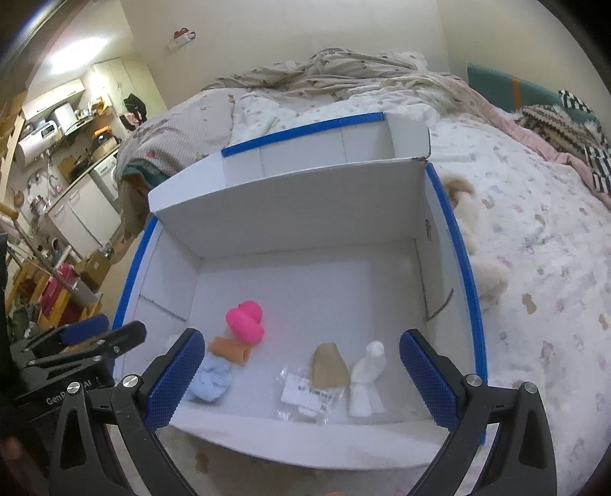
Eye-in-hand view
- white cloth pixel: (x=364, y=376)
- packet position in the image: (x=305, y=395)
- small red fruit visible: no
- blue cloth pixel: (x=212, y=379)
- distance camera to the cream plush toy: 192 millimetres
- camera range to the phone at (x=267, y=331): not in the image
